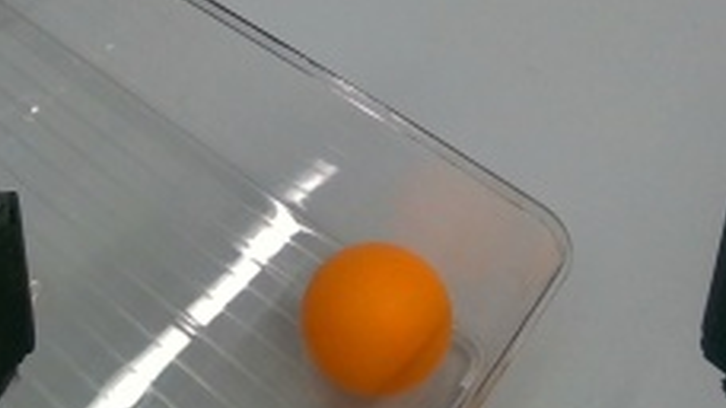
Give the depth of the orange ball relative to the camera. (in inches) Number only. 6.9
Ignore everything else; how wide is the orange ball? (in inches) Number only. 1.5
